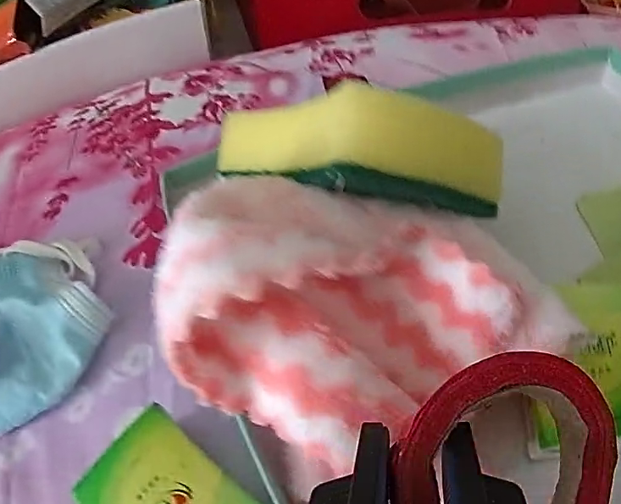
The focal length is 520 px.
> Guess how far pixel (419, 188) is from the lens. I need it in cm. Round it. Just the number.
15
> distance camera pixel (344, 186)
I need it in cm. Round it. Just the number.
15
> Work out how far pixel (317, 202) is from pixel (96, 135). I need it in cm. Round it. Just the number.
23
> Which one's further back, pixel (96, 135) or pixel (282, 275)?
pixel (96, 135)
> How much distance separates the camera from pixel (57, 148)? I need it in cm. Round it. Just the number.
31
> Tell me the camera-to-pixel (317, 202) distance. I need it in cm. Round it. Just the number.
15
